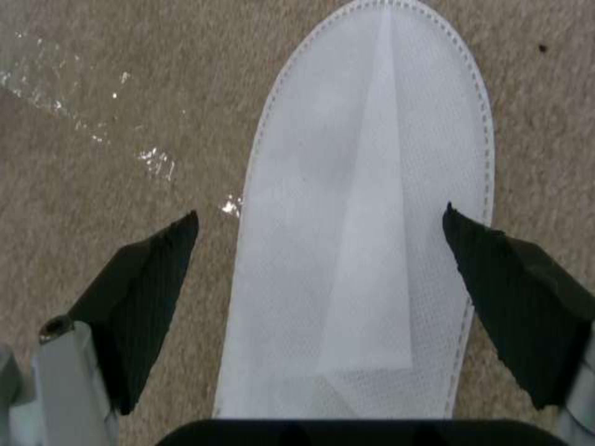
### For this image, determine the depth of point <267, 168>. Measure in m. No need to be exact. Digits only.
0.15

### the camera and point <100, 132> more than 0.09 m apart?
Yes

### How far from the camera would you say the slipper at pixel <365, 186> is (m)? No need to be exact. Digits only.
0.14

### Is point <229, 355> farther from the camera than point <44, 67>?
No

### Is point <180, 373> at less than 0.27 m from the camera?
Yes

